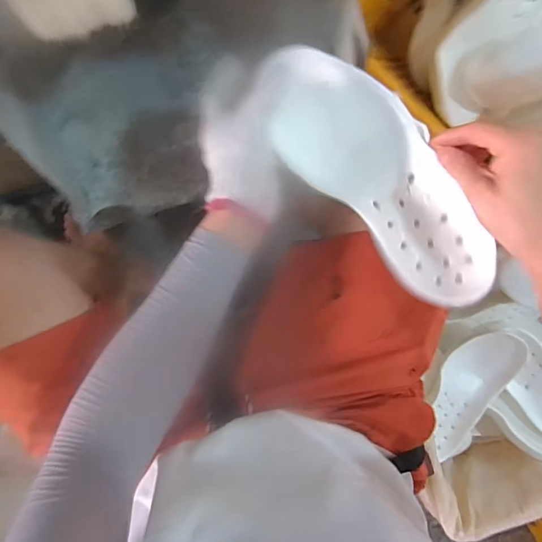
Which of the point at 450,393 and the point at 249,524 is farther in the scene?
the point at 450,393

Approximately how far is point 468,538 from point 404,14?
96.6 cm

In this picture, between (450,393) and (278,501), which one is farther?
(450,393)

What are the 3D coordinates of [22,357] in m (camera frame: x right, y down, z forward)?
(-0.233, 0.082, 0.409)

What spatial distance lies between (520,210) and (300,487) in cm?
28.3

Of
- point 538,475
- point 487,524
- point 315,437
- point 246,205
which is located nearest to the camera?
point 246,205

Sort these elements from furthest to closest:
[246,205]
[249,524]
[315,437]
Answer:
[315,437] → [246,205] → [249,524]

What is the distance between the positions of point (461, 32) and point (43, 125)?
0.61 m

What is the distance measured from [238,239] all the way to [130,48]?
47.8cm

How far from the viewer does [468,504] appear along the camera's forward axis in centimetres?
76.2

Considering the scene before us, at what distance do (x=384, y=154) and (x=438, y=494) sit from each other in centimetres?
59.4

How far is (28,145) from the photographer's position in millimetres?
495

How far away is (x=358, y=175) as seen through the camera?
423mm

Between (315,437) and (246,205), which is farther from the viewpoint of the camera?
(315,437)

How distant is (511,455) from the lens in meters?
0.88

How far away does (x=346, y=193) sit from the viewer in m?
0.43

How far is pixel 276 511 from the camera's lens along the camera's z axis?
33.6cm

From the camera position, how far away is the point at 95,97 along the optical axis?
0.67m

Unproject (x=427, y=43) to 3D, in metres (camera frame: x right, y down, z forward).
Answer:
(0.267, -0.388, 0.743)

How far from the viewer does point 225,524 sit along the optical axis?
0.31 meters

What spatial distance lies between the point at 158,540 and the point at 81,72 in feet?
2.09

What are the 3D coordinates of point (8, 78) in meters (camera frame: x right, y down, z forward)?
(-0.320, -0.234, 0.530)

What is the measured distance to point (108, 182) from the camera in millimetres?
665
